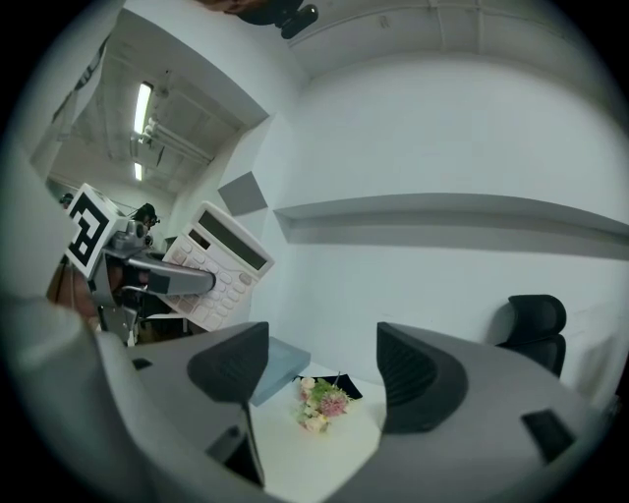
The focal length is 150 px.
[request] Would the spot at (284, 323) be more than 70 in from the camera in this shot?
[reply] no
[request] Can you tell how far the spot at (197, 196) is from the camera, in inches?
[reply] Somewhere near 78.7 in.
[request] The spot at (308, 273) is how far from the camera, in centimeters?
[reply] About 76.3 cm.
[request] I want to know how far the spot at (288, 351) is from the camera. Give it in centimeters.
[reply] That's 57.0 cm.
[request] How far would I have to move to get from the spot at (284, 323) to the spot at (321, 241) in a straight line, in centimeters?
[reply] Roughly 50.1 cm.
